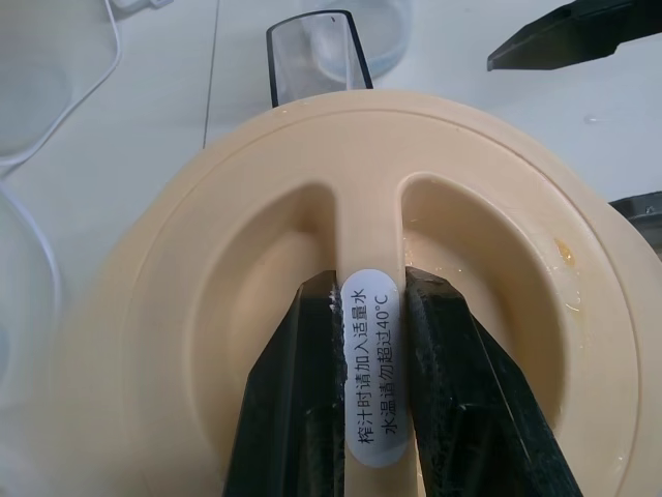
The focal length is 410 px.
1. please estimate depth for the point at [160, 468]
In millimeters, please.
~81mm
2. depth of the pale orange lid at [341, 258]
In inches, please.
~3.8in
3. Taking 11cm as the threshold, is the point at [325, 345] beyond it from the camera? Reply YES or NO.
NO
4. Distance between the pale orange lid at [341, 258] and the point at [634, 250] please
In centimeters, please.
~7.0cm
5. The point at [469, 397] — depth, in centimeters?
~6.1cm
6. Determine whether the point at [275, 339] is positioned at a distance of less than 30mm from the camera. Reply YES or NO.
NO
